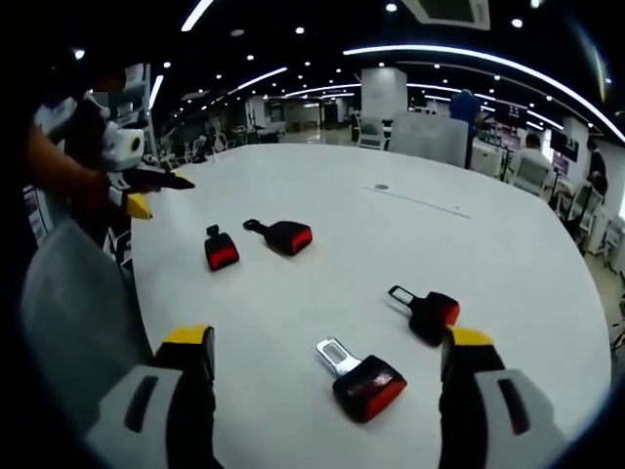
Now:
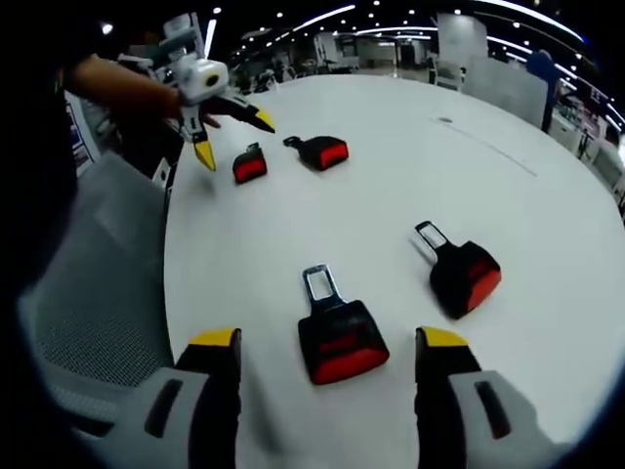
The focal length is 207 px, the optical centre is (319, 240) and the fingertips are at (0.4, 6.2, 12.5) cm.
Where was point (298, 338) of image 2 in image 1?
[334, 397]
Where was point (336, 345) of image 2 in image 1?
[369, 389]
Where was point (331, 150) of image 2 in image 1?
[299, 237]
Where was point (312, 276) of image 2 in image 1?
[324, 347]
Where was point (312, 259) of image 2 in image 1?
[317, 333]
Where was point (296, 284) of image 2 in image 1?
[313, 358]
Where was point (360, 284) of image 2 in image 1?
[362, 343]
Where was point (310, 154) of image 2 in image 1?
[278, 241]
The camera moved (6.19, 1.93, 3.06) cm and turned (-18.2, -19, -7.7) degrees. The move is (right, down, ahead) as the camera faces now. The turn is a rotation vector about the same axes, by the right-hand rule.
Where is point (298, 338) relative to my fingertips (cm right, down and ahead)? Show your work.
Same point in image 1: (334, 397)
Lens distortion: large, but it mostly cancels out here
With the camera's turn undone = (334, 397) rotated by (18.2, 19, 7.7) degrees = (383, 322)
Parallax in x = 383 - 298 = 85 px
Pixels from centre = 383 - 319 = 64 px
Depth = (focal length · move right - pixels from centre · move ahead) / parallax = (207 · 6.19 - 64 · 3.06) / 85 = (1281.33 - 195.84) / 85 = 1085.49 / 85 = 12.8 cm
Right of the camera ≈ -1.4 cm
Down from the camera ≈ 6.7 cm
From the fingertips = (right, down, depth) - fingertips = (-1.4, 6.7, 12.8) - (0.4, 6.2, 12.5) = (-1.8, 0.5, 0.3) cm
Is that point where the fingertips would close? yes
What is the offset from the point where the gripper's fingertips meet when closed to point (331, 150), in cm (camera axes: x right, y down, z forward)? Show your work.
Same point in image 1: (299, 237)
Lens distortion: small
With the camera's turn undone = (299, 237) rotated by (18.2, 19, 7.7) degrees = (375, 169)
Parallax in x = 375 - 331 = 44 px
Pixels from centre = 375 - 319 = 56 px
Depth = (focal length · move right - pixels from centre · move ahead) / parallax = (207 · 6.19 - 56 · 3.06) / 44 = (1281.33 - 171.36) / 44 = 1109.97 / 44 = 25.2 cm
Right of the camera ≈ 1.5 cm
Down from the camera ≈ -11.7 cm
From the fingertips = (right, down, depth) - fingertips = (1.5, -11.7, 25.2) - (0.4, 6.2, 12.5) = (1.1, -17.9, 12.7) cm
Is that point where the fingertips would close? no
